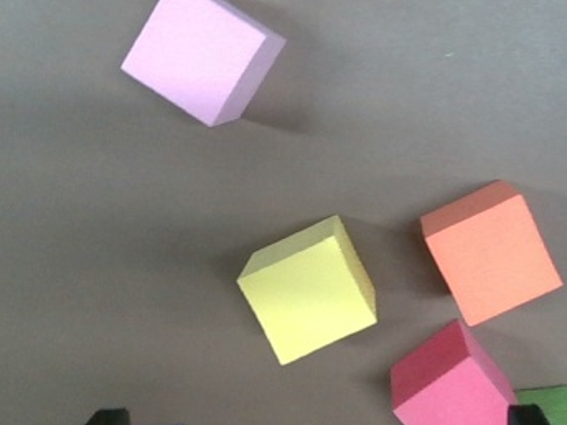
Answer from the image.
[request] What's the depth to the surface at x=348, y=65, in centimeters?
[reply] Roughly 40.2 cm.
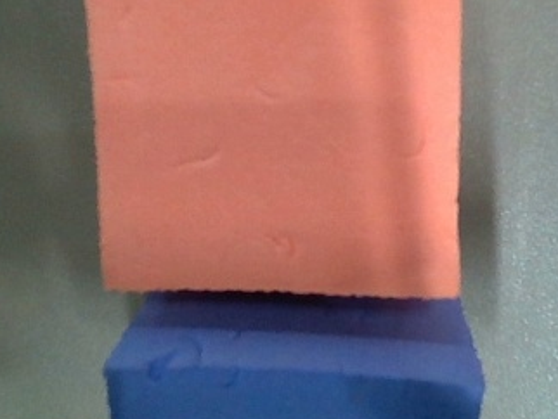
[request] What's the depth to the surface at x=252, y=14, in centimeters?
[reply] Roughly 10.4 cm.
